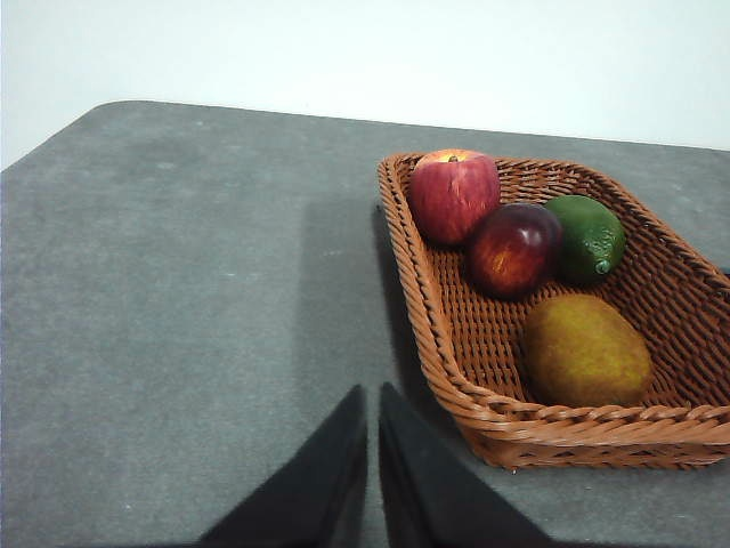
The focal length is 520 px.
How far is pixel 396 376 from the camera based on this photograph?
0.294m

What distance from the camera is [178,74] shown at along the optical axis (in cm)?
65.7

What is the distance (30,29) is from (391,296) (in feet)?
1.891

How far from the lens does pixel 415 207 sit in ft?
1.273

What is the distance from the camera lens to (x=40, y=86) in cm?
64.7

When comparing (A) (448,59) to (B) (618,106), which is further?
(B) (618,106)

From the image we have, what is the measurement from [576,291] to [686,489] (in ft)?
0.498

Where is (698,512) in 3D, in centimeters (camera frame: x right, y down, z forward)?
(15.0, 11.0, 23.9)

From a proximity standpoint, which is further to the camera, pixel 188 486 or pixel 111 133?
pixel 111 133

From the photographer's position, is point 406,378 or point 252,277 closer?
point 406,378

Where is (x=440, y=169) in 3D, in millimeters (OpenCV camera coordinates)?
(48, -75, 370)

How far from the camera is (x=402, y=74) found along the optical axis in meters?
0.677

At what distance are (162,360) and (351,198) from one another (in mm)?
255

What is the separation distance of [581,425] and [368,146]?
1.570ft

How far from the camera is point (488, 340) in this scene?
12.40 inches

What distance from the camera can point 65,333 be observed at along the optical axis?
0.296 metres

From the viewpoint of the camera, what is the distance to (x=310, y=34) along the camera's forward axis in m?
0.642

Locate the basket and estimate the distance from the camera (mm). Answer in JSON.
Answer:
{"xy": [480, 388], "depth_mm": 203}
